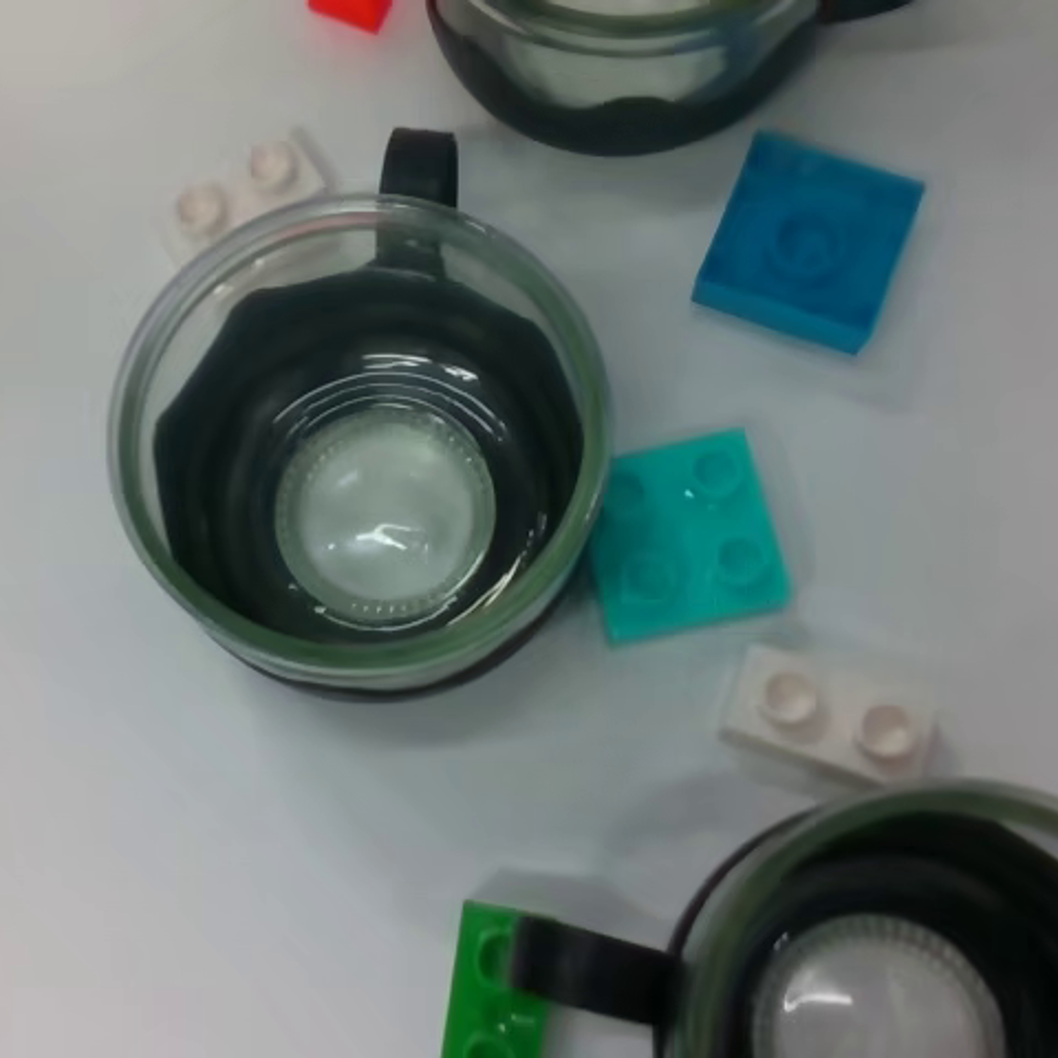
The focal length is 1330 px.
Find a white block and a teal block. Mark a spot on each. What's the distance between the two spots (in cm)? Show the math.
White block: pixel (832, 710), depth ≈ 22.5 cm
Teal block: pixel (691, 536), depth ≈ 23.5 cm
Difference in the image plane ≈ 3.6 cm
Depth difference = 23.5 - 22.5 = 1.0 cm
Distance = sqrt(difference in the image plane^2 + depth difference^2) = sqrt(3.6^2 + 1.0^2) = 3.7 cm
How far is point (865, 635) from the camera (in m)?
0.236
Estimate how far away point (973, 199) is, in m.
0.257
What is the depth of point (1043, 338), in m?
0.249
